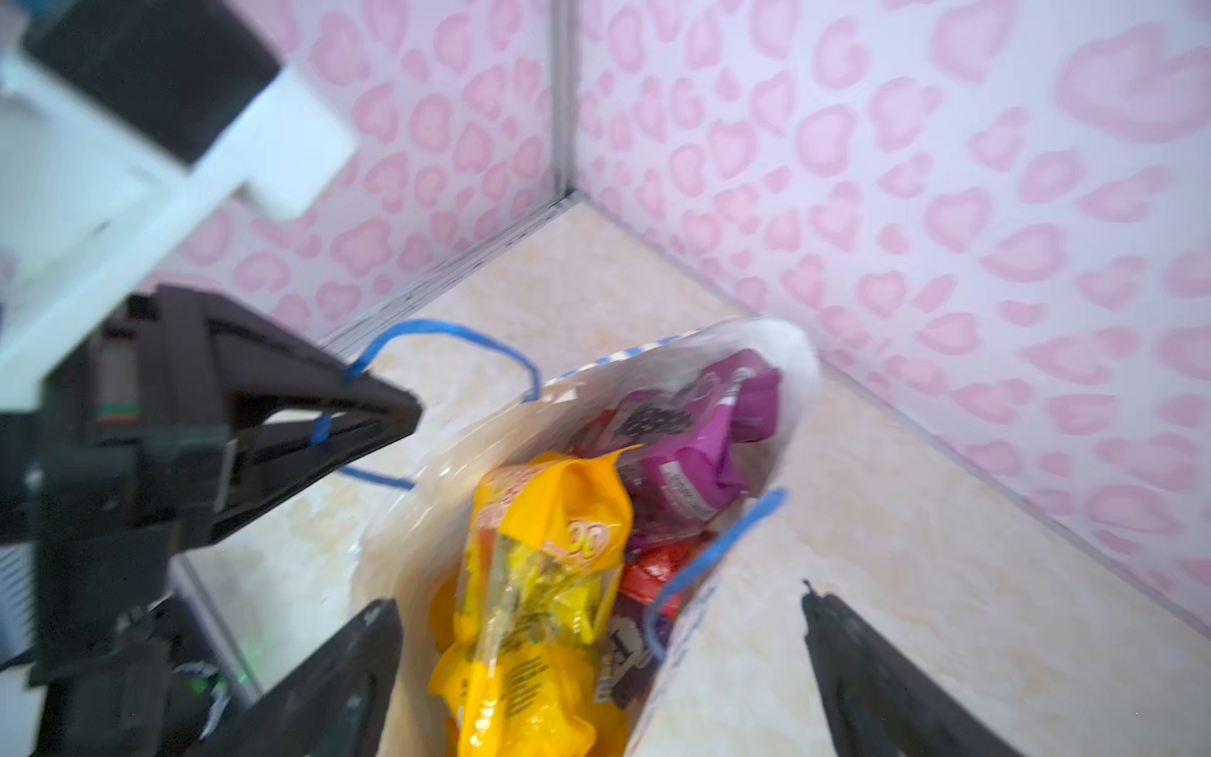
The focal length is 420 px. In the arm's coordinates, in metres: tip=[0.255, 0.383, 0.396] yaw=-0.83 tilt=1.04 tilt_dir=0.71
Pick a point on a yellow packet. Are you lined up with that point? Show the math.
Yellow packet: pixel (514, 676)
Where the gripper would land, going straight down: (578, 654)
Error right in the image ≈ -0.033 m
Error up in the image ≈ -0.009 m
Image right, in the arm's axes = (cos(yaw), sin(yaw)) = (cos(-0.83), sin(-0.83)) = (0.675, -0.738)
Image up, in the arm's axes = (-sin(yaw), cos(yaw)) = (0.738, 0.675)
Move = error right · image right + error up · image up = -0.033 · (0.675, -0.738) + (-0.009) · (0.738, 0.675) = (-0.029, 0.018) m
Goal = tip + move = (0.255, 0.383) + (-0.029, 0.018) = (0.226, 0.401) m
Length of the move = √((-0.029)² + 0.018²) = 0.034 m
Lined up (within 0.02 m)? 0.034 ≥ 0.02, so no
